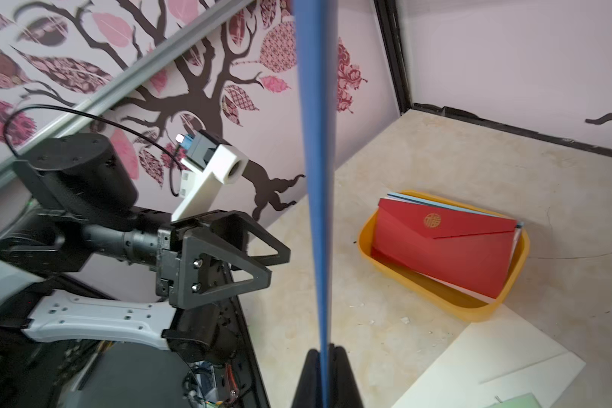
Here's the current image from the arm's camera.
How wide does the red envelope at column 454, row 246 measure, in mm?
108 mm, roughly.
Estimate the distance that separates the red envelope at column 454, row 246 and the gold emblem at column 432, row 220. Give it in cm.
Straight line: 5 cm.
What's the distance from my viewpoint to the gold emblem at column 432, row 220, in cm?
The depth is 42 cm.
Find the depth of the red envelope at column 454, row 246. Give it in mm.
394 mm.
